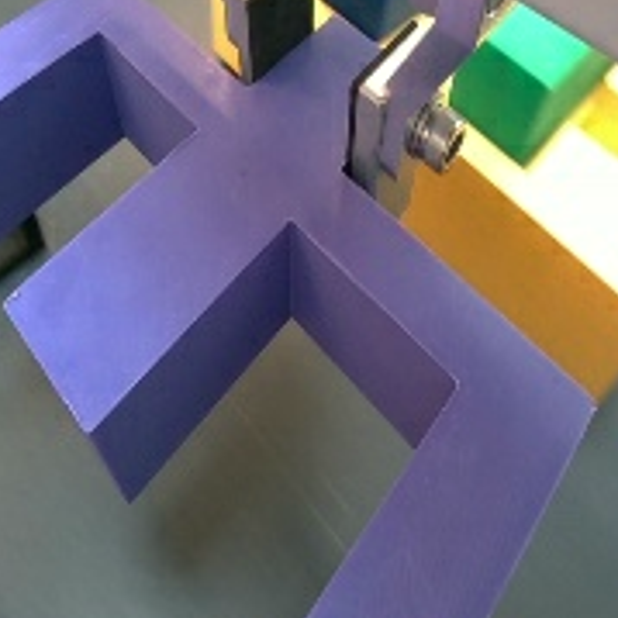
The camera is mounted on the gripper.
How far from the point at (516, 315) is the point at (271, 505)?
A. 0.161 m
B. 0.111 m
B
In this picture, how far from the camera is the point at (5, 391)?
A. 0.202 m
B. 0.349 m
A
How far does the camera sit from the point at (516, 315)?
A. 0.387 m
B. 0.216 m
B
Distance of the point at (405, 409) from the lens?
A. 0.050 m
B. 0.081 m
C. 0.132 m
C
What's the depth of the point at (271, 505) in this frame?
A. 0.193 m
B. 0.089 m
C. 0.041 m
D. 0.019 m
A
